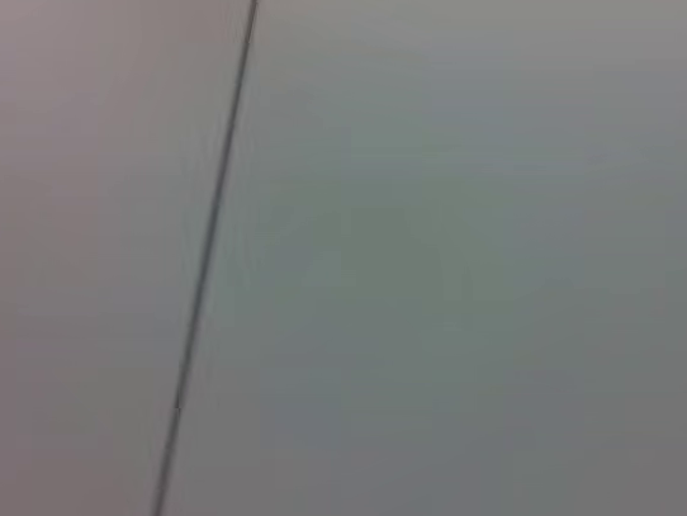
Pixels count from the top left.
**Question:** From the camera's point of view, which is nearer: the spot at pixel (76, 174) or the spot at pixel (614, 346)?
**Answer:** The spot at pixel (614, 346), I think.

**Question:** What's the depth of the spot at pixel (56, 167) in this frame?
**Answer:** Around 48.2cm.

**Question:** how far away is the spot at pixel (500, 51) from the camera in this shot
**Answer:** Roughly 45.9cm.

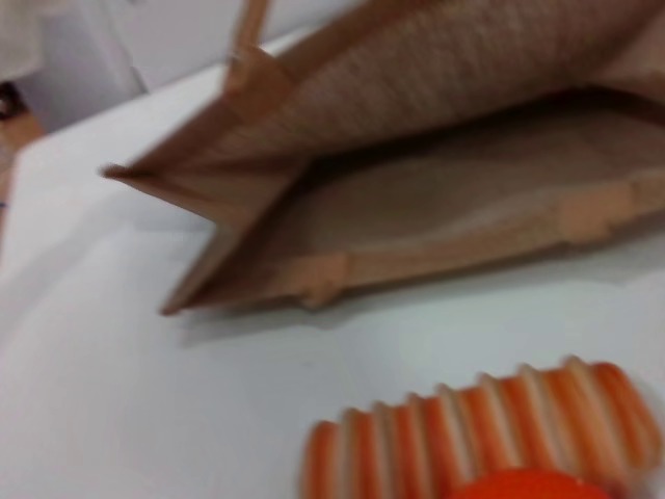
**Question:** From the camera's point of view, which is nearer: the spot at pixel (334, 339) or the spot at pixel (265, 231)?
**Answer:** The spot at pixel (334, 339), I think.

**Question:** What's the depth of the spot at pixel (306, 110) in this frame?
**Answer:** Around 43.3cm.

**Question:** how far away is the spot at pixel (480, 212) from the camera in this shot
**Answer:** Roughly 39.3cm.

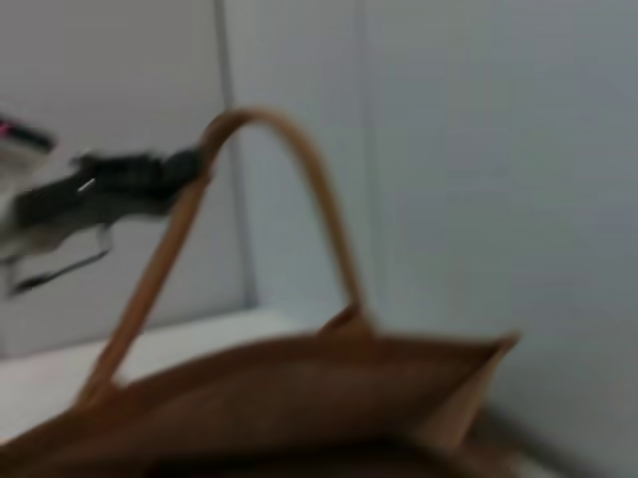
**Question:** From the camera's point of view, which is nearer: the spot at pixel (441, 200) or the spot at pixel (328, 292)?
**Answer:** The spot at pixel (441, 200), I think.

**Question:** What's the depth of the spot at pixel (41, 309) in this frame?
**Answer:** Around 86.5cm.

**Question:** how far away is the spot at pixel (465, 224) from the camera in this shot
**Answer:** Roughly 52.9cm.

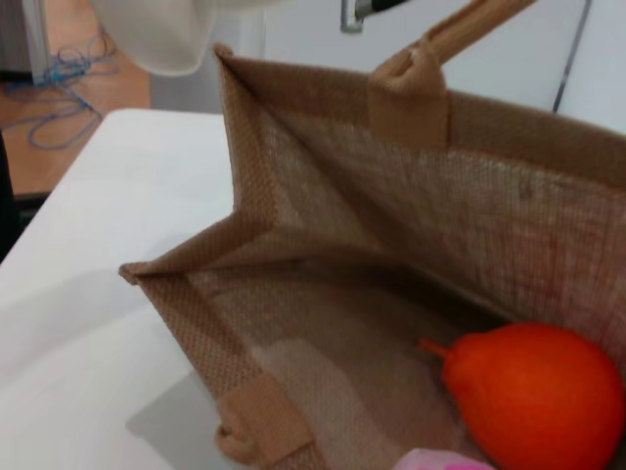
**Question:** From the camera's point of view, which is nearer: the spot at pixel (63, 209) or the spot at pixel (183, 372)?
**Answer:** The spot at pixel (183, 372), I think.

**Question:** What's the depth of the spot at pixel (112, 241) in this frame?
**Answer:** Around 46.4cm.

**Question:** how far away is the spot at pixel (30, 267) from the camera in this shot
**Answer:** Roughly 42.7cm.

